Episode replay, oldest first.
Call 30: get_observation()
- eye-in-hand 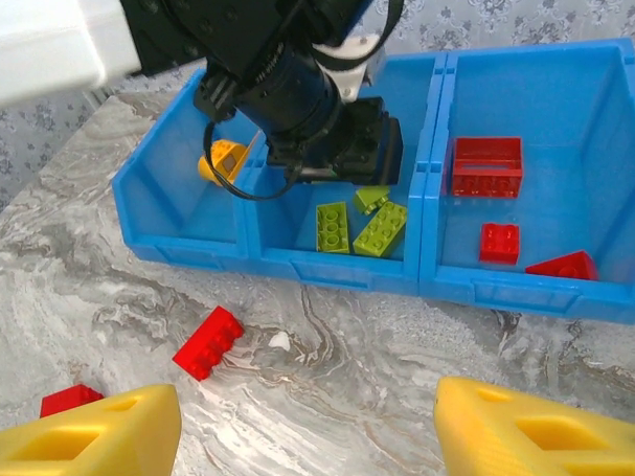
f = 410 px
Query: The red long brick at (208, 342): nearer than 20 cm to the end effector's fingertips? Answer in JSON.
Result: {"value": false}
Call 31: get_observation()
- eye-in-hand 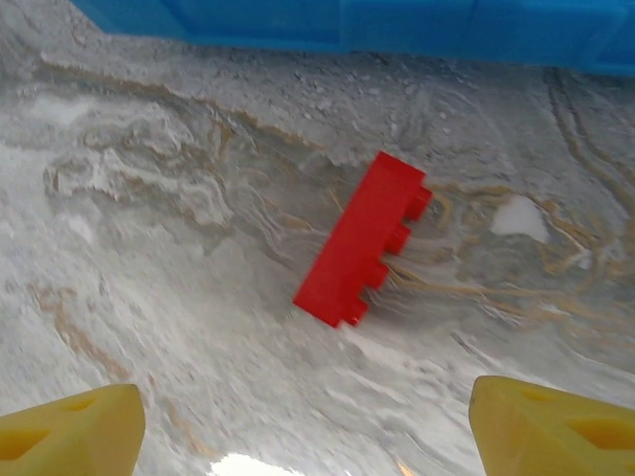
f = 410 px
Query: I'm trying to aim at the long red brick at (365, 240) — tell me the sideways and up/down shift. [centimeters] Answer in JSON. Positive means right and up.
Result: {"right_cm": 2.2, "up_cm": 1.2}
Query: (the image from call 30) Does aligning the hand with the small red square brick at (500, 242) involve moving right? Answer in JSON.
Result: {"value": true}
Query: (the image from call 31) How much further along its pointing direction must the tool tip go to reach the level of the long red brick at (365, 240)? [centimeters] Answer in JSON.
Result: {"value_cm": 6.1}
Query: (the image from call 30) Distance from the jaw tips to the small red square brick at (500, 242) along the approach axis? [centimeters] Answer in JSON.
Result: {"value_cm": 25.9}
